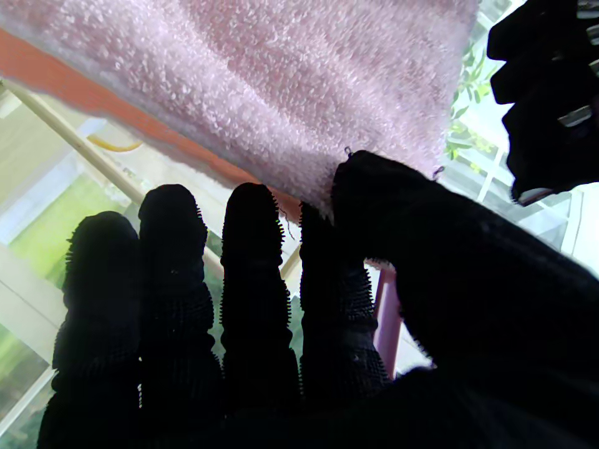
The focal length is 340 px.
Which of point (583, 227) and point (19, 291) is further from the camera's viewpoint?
point (583, 227)

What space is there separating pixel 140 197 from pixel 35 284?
309 mm

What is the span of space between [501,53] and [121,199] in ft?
1.748

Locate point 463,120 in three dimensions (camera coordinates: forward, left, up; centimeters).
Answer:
(74.9, -34.5, 22.0)

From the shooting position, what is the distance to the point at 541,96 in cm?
18.5

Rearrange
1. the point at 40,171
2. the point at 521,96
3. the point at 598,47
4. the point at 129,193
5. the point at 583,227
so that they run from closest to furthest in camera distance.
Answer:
the point at 598,47 → the point at 521,96 → the point at 129,193 → the point at 40,171 → the point at 583,227

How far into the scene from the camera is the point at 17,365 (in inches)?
17.98

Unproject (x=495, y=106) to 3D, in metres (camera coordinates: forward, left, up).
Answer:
(0.769, -0.422, 0.256)

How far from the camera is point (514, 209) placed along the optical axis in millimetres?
690

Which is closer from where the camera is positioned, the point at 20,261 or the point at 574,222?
the point at 20,261

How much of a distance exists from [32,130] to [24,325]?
0.282m

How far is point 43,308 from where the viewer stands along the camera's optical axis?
1.578ft

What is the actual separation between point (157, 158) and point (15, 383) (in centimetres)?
39.4

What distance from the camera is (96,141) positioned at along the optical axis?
56.0cm

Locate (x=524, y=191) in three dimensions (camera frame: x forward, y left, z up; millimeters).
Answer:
(191, -120, 18)

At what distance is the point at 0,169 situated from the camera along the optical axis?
41.9 centimetres

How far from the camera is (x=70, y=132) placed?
32.7 cm

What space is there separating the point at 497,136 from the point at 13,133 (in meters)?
0.856

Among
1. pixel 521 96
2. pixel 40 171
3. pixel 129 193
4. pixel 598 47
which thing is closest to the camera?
pixel 598 47

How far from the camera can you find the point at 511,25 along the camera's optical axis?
0.200 metres

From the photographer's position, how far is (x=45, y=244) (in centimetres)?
50.2

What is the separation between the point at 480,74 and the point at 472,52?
0.162 ft
